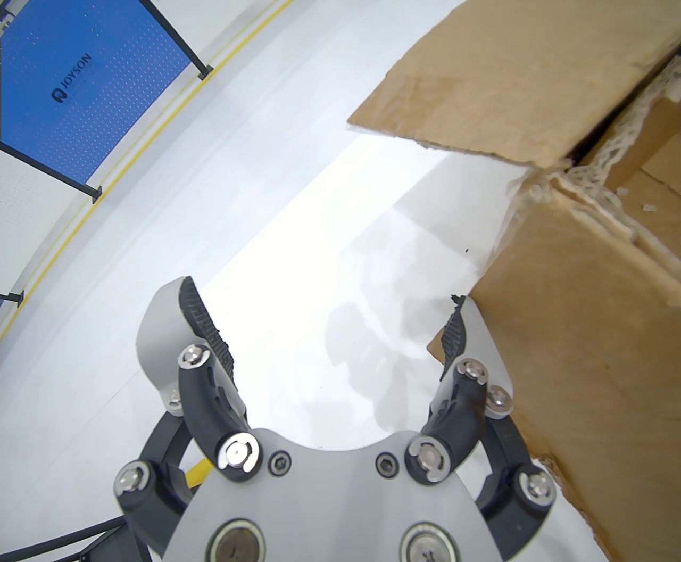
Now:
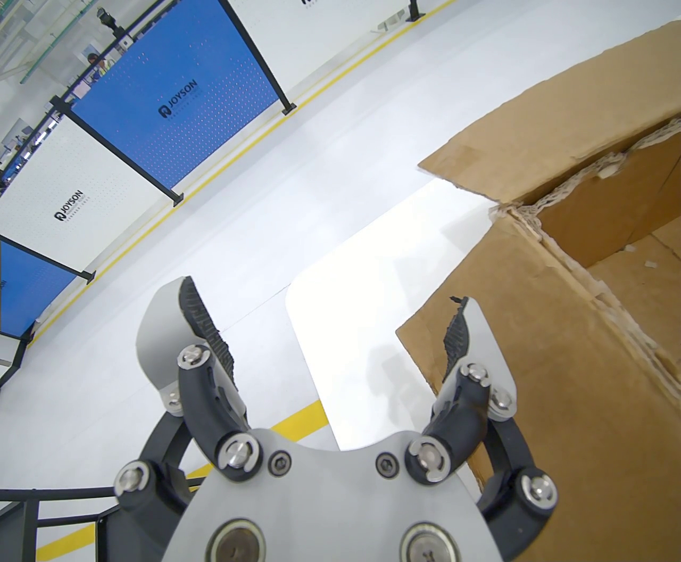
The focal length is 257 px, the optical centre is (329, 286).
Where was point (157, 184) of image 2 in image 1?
[69, 181]
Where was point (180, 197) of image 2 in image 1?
[98, 191]
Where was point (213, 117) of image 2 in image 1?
[118, 93]
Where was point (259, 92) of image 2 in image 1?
[166, 57]
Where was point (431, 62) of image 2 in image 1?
[355, 6]
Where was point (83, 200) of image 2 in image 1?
out of view
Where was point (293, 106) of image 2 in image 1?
[210, 69]
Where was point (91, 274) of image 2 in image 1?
[20, 295]
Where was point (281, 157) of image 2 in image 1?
[204, 130]
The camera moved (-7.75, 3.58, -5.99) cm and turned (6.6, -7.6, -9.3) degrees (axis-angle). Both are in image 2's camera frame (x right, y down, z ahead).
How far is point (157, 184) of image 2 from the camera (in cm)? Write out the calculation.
In image 1: (69, 181)
Lens distortion: too large to triangulate
Depth by eye: about 235.8 cm
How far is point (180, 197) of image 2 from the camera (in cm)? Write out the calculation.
In image 1: (98, 191)
Lens distortion: too large to triangulate
Depth by eye: about 244.3 cm
